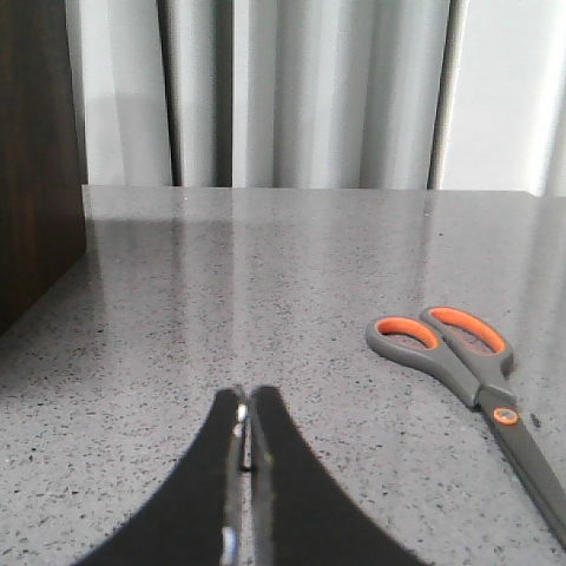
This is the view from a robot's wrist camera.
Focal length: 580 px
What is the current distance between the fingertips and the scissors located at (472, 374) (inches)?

8.7

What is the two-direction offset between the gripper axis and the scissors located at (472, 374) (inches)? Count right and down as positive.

[4.7, 3.4]

